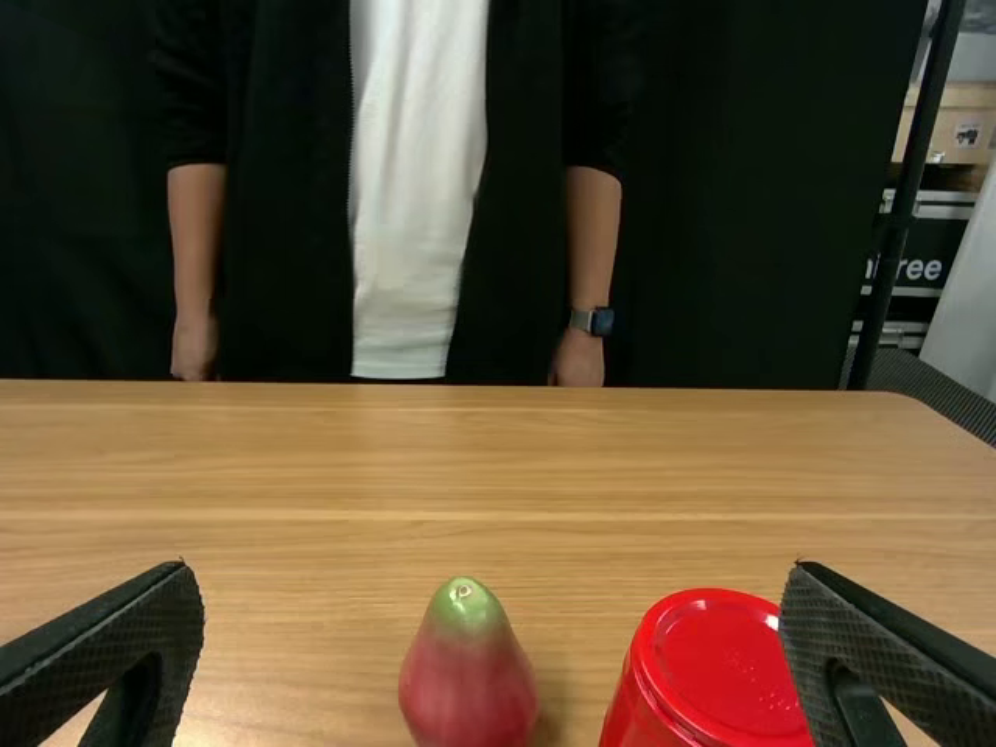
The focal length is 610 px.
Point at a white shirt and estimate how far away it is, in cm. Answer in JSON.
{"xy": [420, 50], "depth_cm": 59.4}
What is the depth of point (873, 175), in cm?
94.6
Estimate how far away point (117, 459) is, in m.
0.49
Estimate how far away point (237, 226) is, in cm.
65.3
